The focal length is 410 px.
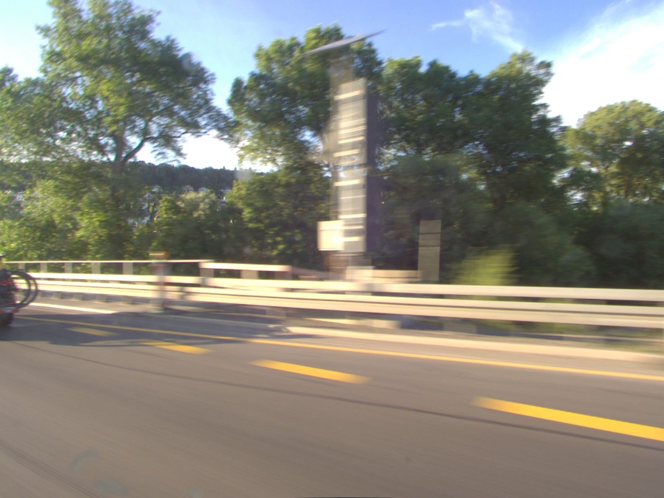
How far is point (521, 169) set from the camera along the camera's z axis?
177ft

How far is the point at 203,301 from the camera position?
384 inches

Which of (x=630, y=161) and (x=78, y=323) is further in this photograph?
(x=630, y=161)

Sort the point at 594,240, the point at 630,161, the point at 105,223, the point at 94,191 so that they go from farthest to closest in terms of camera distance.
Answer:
the point at 630,161
the point at 594,240
the point at 94,191
the point at 105,223

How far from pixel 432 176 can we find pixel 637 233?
30892 millimetres

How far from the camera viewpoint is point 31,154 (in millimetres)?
37840

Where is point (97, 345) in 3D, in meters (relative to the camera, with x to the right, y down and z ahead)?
(-4.05, 1.61, 7.14)

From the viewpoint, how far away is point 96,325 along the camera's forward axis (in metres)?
9.02

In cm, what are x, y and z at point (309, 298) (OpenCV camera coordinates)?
(-45, 97, 834)

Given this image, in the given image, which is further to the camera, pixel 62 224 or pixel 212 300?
pixel 62 224

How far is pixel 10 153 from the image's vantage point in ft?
123

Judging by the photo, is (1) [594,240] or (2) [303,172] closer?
(2) [303,172]

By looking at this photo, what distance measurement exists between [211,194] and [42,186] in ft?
118

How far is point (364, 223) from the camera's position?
8609 mm

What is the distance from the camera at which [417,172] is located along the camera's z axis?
37.2 meters

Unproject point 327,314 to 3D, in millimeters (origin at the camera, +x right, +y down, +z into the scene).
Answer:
(-103, 1366, 8809)

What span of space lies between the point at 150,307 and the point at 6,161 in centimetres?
3488

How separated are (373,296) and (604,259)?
57034 mm

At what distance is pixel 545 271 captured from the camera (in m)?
41.1

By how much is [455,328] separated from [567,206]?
48.6 metres

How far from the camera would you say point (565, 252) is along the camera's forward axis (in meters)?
37.7

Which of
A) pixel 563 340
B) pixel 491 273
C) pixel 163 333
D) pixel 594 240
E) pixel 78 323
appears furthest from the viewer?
pixel 594 240

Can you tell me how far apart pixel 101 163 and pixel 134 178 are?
4.44 m
